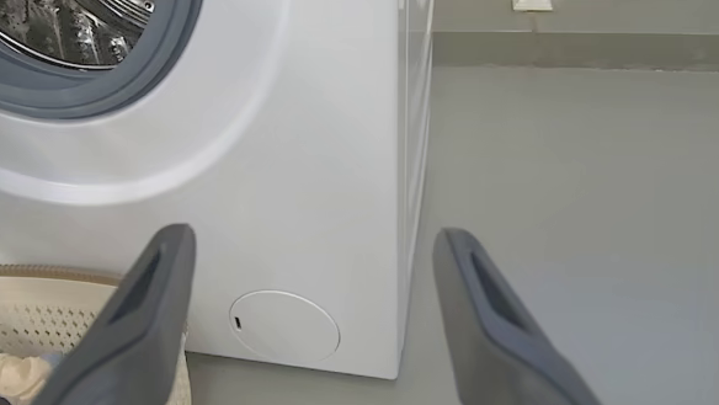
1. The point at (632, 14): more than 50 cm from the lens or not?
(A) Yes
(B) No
A
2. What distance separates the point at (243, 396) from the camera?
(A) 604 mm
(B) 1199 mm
A
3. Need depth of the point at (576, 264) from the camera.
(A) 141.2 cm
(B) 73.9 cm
B
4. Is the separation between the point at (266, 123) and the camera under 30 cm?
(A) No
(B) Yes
A
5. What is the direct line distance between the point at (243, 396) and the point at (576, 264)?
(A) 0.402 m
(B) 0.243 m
A
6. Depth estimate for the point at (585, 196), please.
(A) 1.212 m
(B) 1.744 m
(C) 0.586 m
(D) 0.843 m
D
